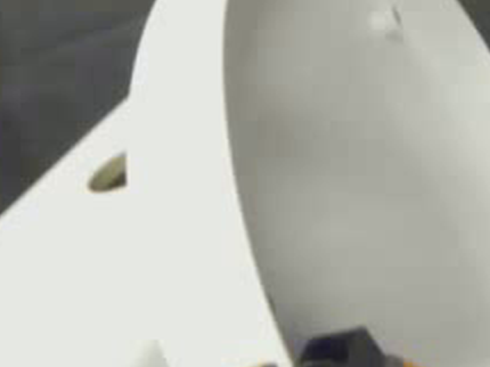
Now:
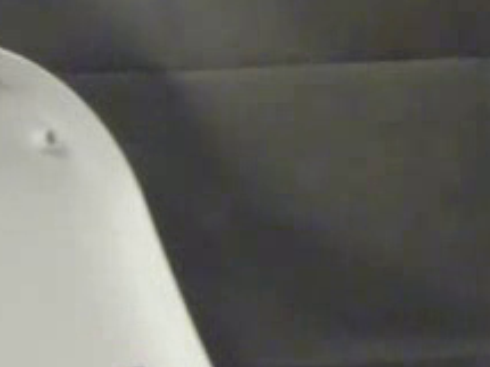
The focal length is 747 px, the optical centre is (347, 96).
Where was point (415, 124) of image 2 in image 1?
out of view
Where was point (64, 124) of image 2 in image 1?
out of view
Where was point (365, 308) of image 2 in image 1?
out of view
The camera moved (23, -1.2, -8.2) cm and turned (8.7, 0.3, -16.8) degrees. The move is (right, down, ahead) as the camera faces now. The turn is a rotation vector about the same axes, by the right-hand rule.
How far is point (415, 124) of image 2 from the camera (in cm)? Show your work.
In image 1: out of view, so can't triangulate
Depth ≈ 71.0 cm
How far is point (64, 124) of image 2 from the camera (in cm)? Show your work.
In image 1: out of view, so can't triangulate
Depth ≈ 48.1 cm
